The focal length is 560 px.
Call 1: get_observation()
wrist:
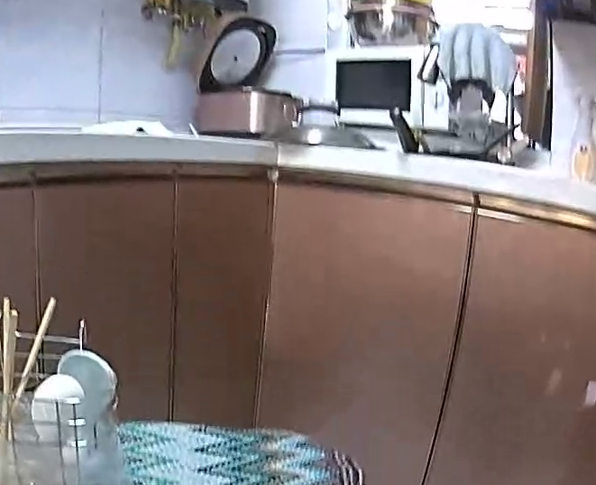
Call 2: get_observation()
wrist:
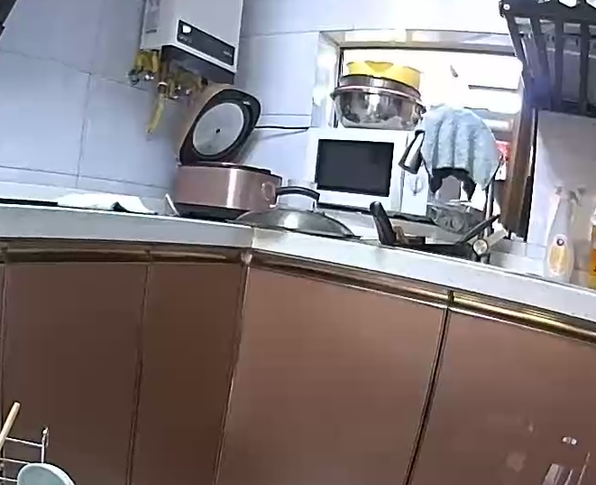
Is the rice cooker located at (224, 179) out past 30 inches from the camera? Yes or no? yes
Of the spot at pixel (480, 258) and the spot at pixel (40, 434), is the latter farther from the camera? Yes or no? no
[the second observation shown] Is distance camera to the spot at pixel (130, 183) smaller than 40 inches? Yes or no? no
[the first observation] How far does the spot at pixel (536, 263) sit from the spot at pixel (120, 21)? approximately 49.5 inches
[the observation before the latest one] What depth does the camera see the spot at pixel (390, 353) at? approximately 43.9 inches
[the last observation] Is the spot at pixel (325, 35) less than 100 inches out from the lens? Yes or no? yes
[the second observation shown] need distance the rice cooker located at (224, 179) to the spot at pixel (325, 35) approximately 25.3 inches
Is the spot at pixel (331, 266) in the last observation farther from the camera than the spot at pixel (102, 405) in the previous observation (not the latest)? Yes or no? yes
